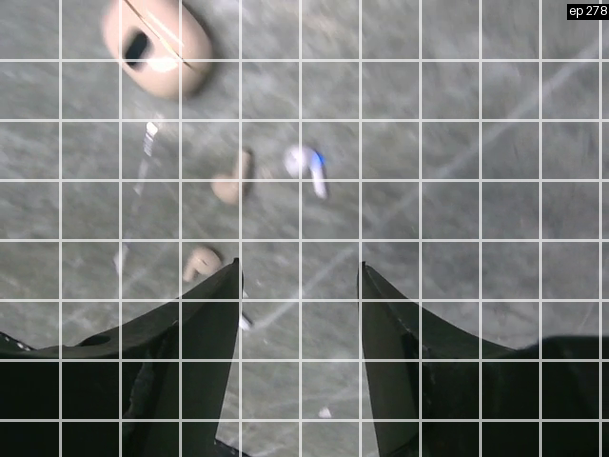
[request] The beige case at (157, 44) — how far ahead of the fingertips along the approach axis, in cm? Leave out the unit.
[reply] 10.0
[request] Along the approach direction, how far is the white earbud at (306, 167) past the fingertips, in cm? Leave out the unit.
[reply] 7.4
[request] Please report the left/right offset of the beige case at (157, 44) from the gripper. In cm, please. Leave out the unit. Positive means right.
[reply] -7.0
